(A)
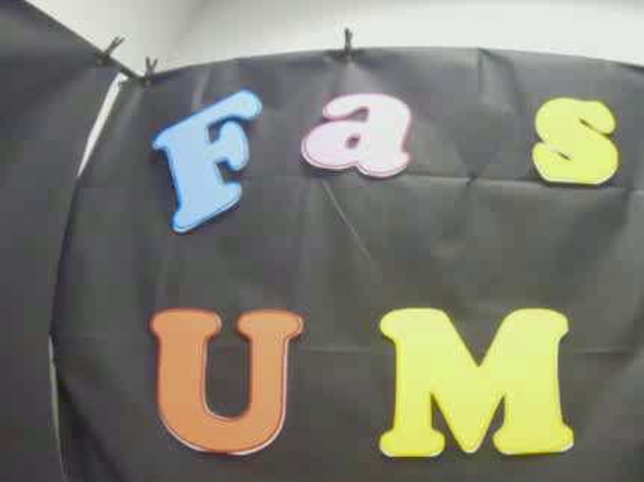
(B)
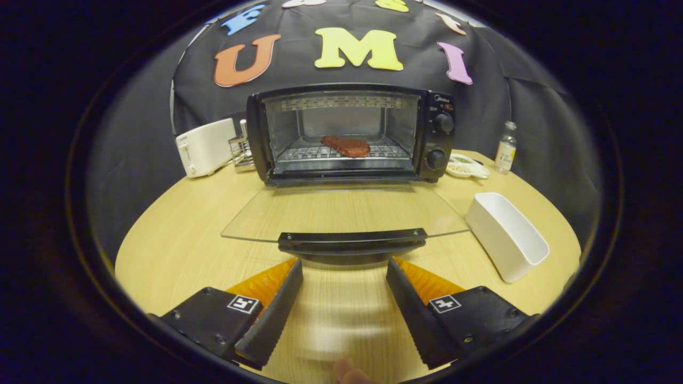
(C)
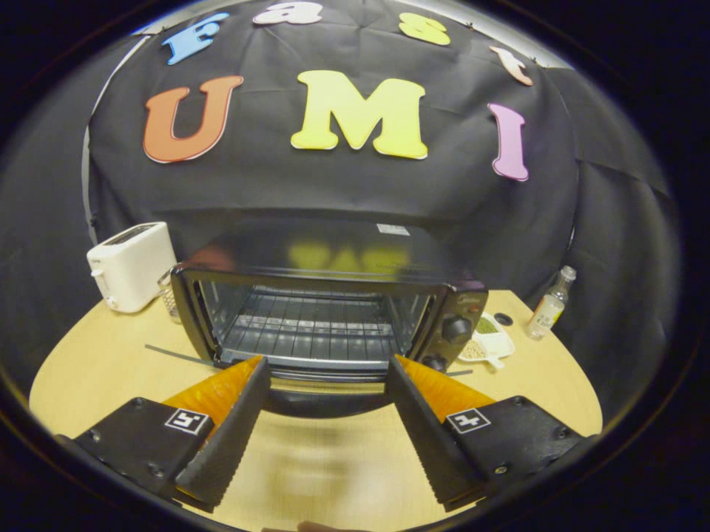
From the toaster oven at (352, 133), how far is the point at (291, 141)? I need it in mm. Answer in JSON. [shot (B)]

{"result_mm": 179}

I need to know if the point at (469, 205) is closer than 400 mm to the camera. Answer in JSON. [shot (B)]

{"result": true}

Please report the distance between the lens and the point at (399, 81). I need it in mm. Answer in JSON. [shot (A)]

{"result_mm": 1104}

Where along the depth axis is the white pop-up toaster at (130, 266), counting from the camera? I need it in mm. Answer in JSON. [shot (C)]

{"result_mm": 309}

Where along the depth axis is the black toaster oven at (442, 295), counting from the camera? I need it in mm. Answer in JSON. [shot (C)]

{"result_mm": 227}

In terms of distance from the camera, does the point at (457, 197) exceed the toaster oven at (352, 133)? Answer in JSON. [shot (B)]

{"result": false}

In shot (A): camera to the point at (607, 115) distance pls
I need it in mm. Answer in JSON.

{"result_mm": 948}

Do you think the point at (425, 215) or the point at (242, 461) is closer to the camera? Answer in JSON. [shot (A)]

{"result": "point at (242, 461)"}

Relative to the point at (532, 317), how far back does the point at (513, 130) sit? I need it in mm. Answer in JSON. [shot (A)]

{"result_mm": 166}

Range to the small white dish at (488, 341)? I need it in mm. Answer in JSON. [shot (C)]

{"result_mm": 386}

